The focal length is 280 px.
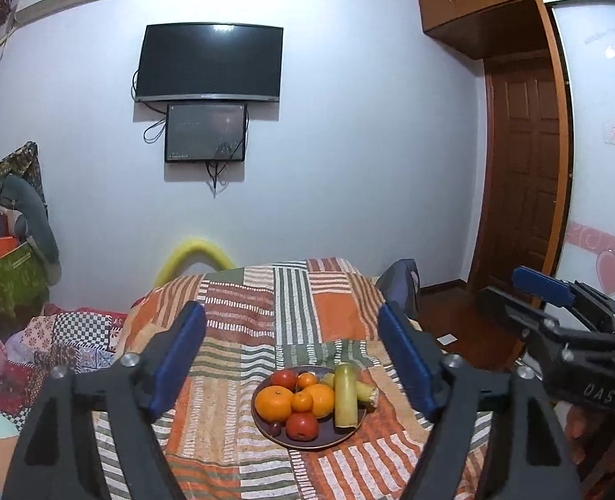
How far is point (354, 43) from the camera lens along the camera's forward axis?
4.233ft

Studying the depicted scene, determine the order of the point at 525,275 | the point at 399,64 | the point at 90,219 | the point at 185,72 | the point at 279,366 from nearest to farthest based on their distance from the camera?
the point at 525,275 < the point at 279,366 < the point at 185,72 < the point at 90,219 < the point at 399,64

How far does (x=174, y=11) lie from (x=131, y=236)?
126.3 cm

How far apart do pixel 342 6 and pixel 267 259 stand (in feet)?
5.39

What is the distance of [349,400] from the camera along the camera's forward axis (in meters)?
0.38

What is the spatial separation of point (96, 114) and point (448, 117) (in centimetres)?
227.6

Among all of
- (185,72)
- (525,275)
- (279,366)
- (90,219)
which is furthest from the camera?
(90,219)

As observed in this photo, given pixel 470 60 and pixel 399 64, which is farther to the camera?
pixel 470 60

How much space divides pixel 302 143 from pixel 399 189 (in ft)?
2.37

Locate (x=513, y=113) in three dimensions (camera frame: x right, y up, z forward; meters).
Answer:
(1.617, 1.004, 1.473)

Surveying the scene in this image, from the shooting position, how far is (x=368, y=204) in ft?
5.41

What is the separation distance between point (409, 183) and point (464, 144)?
0.69 metres

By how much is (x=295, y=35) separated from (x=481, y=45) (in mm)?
1441

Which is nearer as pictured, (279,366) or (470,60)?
(279,366)

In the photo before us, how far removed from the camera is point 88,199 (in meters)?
1.08

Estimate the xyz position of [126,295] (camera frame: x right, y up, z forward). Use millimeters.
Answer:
(-1023, -277, 1304)

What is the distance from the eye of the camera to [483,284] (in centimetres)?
198.2

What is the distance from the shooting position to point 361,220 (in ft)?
5.47

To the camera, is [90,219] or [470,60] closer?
[90,219]

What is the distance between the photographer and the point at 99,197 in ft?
3.61

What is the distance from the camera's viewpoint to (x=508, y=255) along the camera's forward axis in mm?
1740

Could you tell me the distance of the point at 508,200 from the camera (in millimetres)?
1696

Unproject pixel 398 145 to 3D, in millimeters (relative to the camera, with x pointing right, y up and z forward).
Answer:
(590, 661, 1601)
